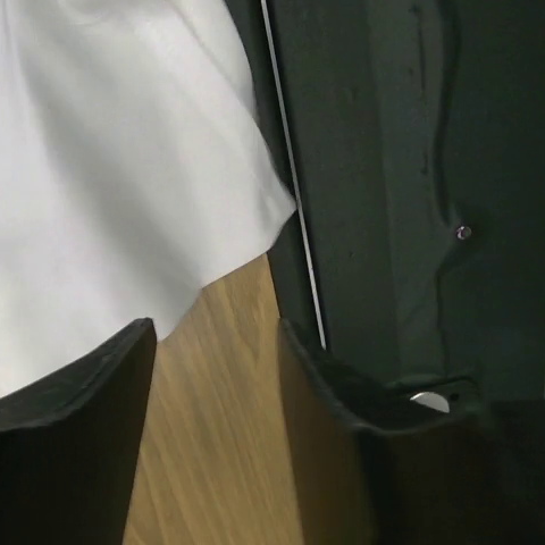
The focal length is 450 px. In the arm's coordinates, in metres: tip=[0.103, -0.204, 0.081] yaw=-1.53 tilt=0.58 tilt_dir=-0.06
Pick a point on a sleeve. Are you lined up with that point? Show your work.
Sleeve: pixel (59, 193)
Where the gripper would land: (211, 266)
Gap right in the picture ≈ -0.068 m
Gap up in the picture ≈ 0.038 m
Picture right, in the arm's axes = (cos(yaw), sin(yaw)) = (cos(-1.53), sin(-1.53)) = (0.041, -0.999)
Picture up, in the arm's axes = (-sin(yaw), cos(yaw)) = (0.999, 0.041)
Move = gap right × picture right + gap up × picture up = -0.068 × (0.041, -0.999) + 0.038 × (0.999, 0.041) = (0.035, 0.069) m
New position = tip + move = (0.103, -0.204) + (0.035, 0.069) = (0.138, -0.135) m
Distance to move = √(0.035² + 0.069²) = 0.077 m
Lined up (within 0.02 m)? 0.077 ≥ 0.02, so no
